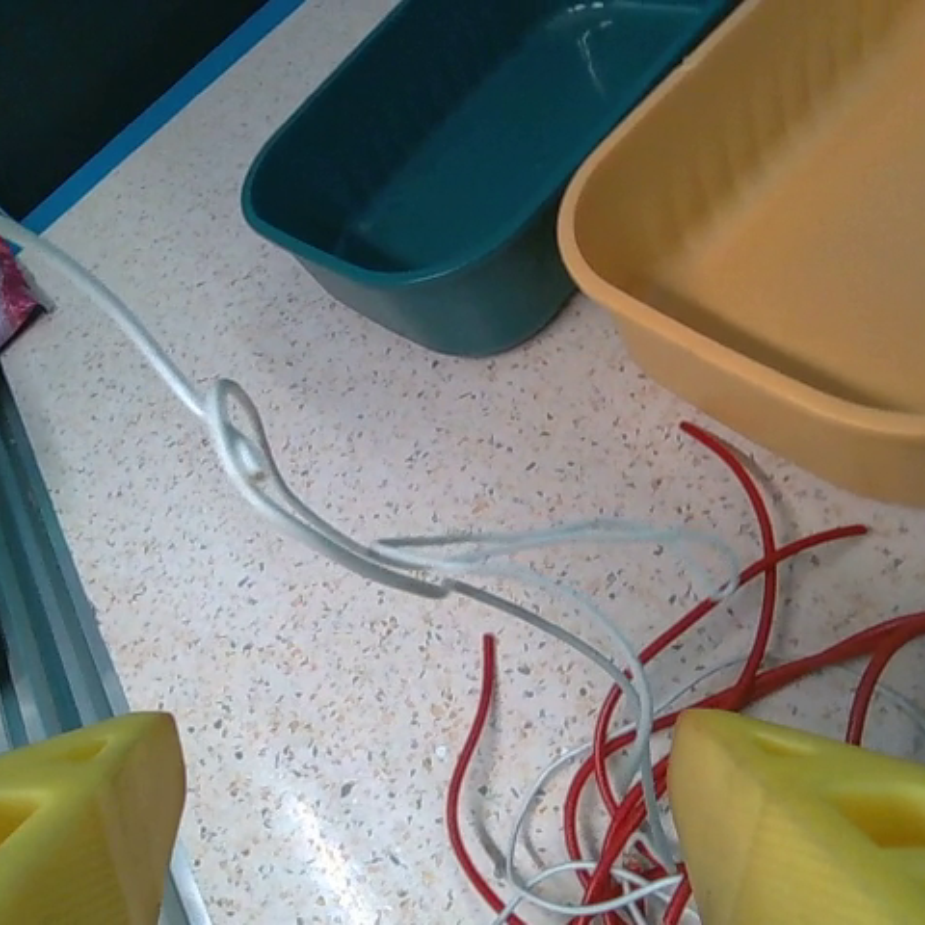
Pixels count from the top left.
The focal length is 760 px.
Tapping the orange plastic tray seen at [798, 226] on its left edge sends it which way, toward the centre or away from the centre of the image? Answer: away from the centre
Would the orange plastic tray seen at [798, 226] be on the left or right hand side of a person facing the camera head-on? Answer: left
